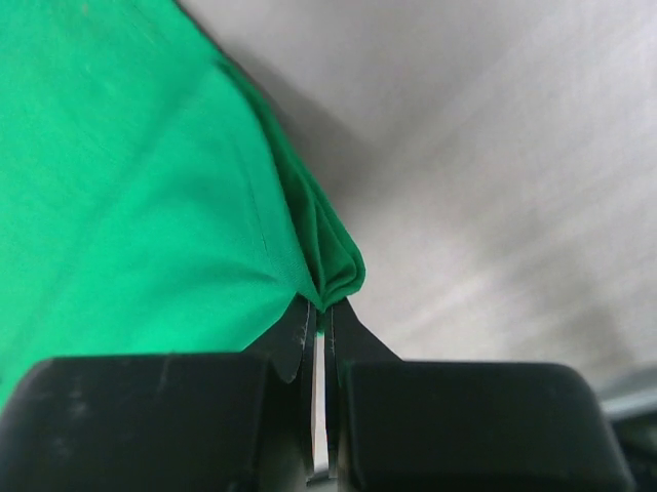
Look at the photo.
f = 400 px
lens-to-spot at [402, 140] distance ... 6.5 inches
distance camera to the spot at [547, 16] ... 5.1 inches
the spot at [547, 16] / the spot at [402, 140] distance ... 2.5 inches
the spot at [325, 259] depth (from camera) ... 6.1 inches
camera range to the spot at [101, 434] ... 1.2 inches
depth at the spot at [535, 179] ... 6.3 inches
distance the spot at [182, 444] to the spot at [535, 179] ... 6.5 inches
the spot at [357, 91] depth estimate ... 6.3 inches
